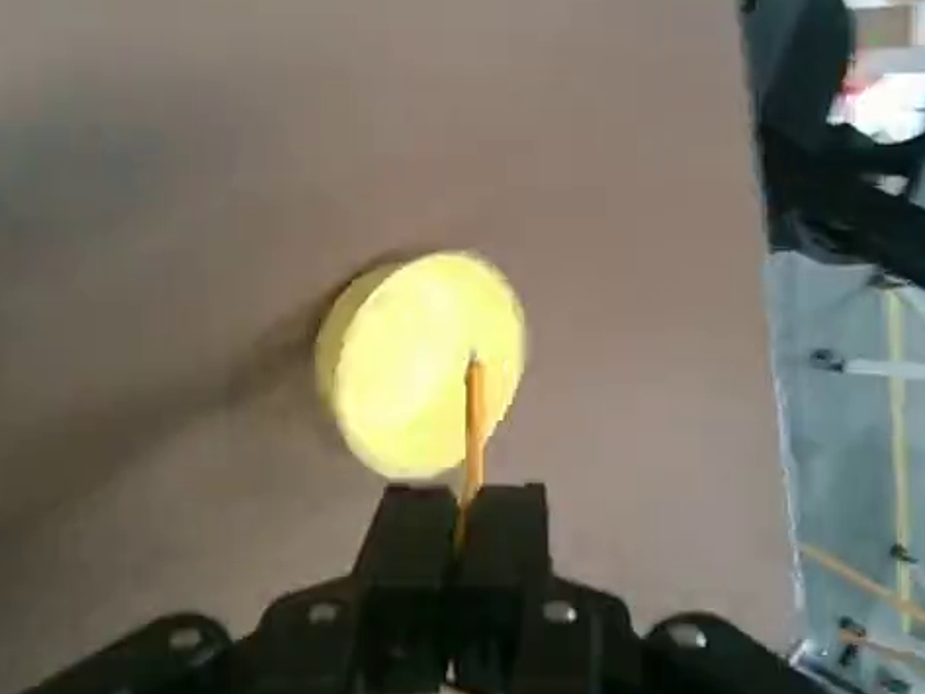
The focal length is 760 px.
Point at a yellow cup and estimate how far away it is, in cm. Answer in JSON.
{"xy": [415, 364], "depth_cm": 43.5}
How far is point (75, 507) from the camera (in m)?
0.327
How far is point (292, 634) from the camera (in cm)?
9.7
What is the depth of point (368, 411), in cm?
41.7
